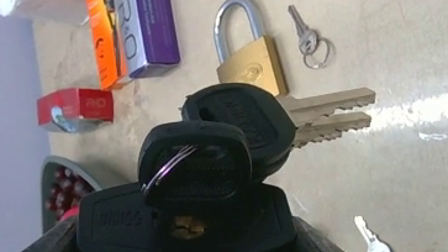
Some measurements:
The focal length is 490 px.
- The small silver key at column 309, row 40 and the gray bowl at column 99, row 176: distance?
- 0.329 m
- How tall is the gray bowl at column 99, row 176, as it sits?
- 0.063 m
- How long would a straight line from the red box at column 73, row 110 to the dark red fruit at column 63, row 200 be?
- 0.133 m
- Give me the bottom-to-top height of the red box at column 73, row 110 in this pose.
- 0.046 m
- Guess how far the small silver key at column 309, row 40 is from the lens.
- 0.361 m
